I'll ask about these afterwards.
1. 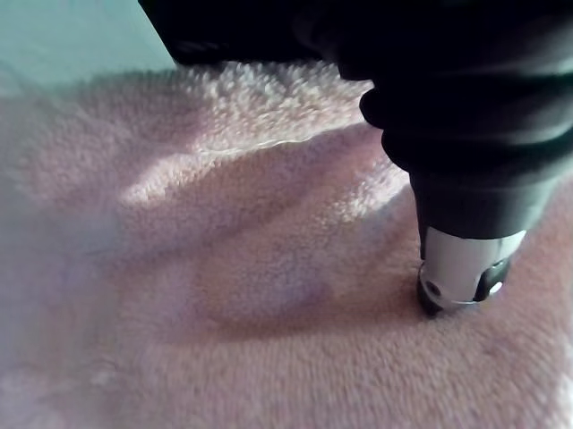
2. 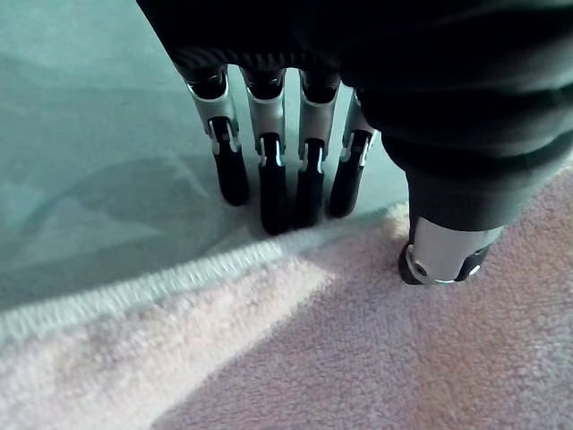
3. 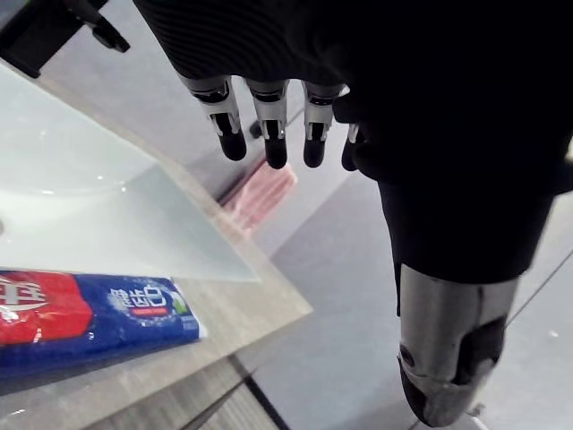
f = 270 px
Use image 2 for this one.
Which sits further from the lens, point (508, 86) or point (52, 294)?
Point (52, 294)

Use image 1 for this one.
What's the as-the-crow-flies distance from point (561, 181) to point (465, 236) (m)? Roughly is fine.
About 0.07 m

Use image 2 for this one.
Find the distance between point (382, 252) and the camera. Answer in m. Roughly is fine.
About 0.11 m

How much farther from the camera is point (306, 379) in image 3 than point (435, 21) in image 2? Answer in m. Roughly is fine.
1.21 m

